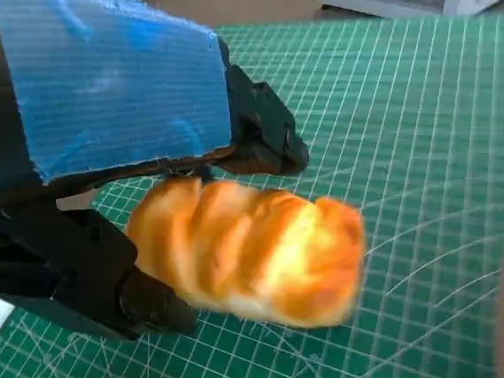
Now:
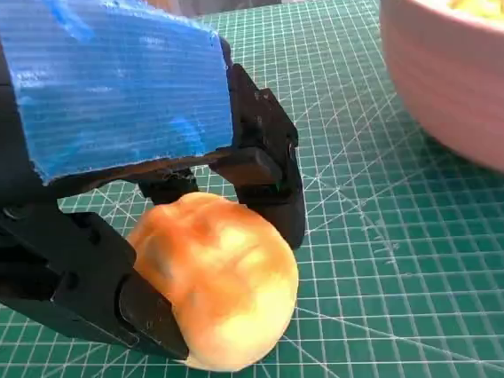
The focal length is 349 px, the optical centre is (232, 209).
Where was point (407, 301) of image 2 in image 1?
out of view
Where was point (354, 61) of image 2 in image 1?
[488, 163]
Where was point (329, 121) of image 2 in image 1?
[401, 282]
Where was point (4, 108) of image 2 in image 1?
on the gripper
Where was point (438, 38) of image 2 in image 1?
out of view
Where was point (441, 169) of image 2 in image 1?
out of view
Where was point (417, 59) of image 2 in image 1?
out of view
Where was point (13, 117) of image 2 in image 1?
on the gripper
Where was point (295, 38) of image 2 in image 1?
[409, 92]
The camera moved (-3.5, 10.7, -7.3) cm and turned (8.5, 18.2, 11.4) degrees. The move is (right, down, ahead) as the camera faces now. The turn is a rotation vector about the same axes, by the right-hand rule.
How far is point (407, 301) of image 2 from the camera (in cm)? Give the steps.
Match in image 1: out of view, so can't triangulate
Estimated depth ≈ 15.2 cm
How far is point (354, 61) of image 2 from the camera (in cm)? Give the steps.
Match in image 1: (488, 163)
Lens distortion: small
With the camera's turn undone = (488, 163) rotated by (-8.5, -18.2, -11.4) degrees = (337, 186)
Disparity in y = 186 - 61 = 125 px
Pixels from centre = 186 - 209 = -23 px
Depth = (focal length · move down - pixels from centre · move ahead) / disparity = (349 · 10.7 - (-23) · (-7.3)) / 125 = (3734.3 - 167.9) / 125 = 3566.4 / 125 = 28.5 cm
